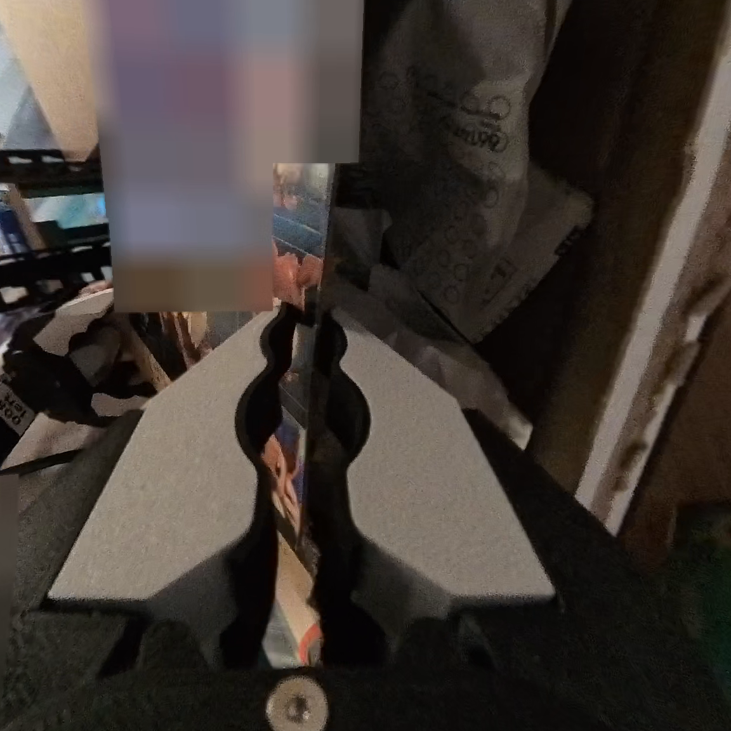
Which is closer to the camera if you compare the surface at (374,209) and the surface at (174,564)? surface at (174,564)
What's the distance between the surface at (690,106) and the surface at (683,302) (millimetres)? 59
What's the camera's distance to the surface at (467,126) (millimetres)? 149
What depth does the camera see the surface at (243,578) at (millimetres)? 71
